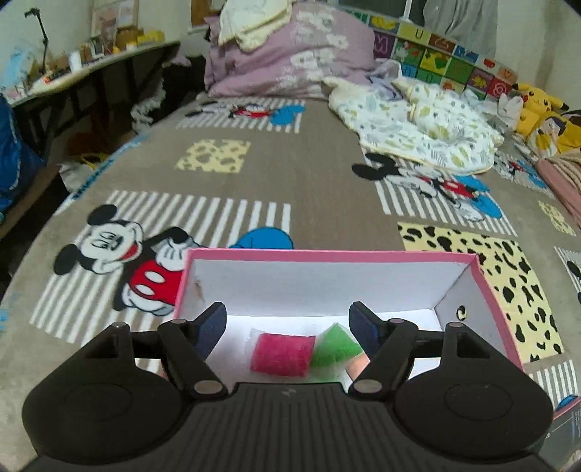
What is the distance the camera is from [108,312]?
0.265 m

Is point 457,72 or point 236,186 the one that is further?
point 457,72

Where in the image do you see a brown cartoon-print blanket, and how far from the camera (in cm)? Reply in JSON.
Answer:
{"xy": [254, 174], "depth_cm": 49.2}

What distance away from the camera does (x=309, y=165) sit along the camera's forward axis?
52.9cm

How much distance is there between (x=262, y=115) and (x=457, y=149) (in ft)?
1.803

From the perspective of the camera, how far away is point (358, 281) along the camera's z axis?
0.249 metres

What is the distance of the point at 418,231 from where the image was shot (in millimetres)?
413

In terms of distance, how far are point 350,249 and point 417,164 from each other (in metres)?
0.362

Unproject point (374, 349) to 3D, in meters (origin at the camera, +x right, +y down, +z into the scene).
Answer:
(0.037, 0.046, 0.106)

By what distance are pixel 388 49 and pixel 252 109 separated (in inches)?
38.81

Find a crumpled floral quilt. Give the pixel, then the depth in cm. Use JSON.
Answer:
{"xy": [428, 134], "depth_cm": 67.5}

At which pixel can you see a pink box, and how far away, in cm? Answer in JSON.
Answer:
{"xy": [326, 256], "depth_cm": 22.2}

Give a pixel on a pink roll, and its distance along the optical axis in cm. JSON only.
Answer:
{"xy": [283, 354], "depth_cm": 23.7}

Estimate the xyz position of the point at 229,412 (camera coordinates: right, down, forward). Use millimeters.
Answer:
(-13, 36, 49)

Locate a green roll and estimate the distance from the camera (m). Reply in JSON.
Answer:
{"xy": [335, 350], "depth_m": 0.245}

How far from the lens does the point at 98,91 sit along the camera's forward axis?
1.278 meters

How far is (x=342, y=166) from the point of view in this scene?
21.14 inches

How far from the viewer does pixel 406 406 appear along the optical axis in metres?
0.048

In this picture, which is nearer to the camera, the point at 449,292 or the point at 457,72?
the point at 449,292

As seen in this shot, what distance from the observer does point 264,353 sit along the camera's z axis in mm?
242

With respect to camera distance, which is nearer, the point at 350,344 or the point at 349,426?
the point at 349,426

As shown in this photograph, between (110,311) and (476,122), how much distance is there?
957mm
